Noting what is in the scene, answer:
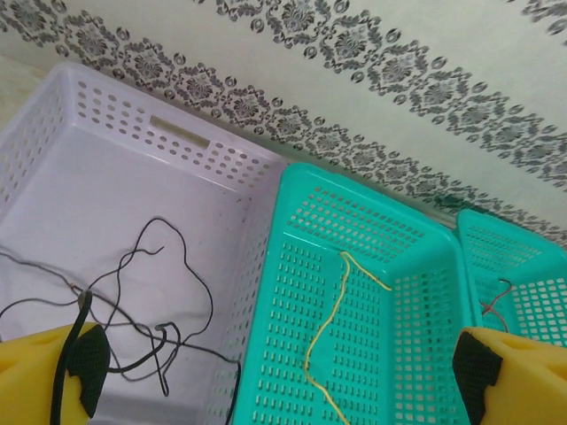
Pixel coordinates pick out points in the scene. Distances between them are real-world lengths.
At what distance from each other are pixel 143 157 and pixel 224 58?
15.0 centimetres

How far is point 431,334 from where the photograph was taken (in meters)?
0.422

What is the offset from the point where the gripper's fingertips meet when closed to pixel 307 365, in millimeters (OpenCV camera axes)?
(34, 138, 306)

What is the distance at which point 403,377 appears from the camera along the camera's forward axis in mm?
424

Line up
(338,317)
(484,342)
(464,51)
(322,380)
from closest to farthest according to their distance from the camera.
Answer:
(484,342) < (464,51) < (322,380) < (338,317)

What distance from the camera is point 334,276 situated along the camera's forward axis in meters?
0.468

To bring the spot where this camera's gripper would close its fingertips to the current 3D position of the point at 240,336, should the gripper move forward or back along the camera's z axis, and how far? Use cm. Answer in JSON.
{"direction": "forward", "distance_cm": 21.3}

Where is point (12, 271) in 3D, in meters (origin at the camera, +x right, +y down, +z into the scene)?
(-0.241, 0.051, 0.314)

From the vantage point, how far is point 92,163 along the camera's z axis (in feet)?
1.270

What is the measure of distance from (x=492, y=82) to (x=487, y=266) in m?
0.348

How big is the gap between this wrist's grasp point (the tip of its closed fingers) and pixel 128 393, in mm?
291

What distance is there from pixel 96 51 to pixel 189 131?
135 millimetres

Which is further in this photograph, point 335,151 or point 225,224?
point 335,151

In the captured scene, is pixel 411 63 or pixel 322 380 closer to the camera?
pixel 411 63

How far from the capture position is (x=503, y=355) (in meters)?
0.075

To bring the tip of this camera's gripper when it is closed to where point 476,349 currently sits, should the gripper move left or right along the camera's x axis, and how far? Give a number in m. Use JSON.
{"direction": "right", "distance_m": 0.048}

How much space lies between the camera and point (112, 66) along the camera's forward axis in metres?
0.395

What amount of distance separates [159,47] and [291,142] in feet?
0.649

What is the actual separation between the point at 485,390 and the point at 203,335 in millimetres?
321

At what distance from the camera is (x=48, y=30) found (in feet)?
1.188

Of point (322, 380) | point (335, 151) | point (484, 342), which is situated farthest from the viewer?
point (335, 151)

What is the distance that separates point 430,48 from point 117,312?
0.402m

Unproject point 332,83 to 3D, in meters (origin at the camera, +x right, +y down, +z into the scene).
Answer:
(0.061, -0.147, 0.388)

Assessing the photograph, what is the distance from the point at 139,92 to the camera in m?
0.356

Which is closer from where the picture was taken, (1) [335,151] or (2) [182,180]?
(2) [182,180]

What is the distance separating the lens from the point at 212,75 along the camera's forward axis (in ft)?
1.291

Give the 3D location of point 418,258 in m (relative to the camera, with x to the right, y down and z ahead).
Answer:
(0.192, 0.058, 0.474)
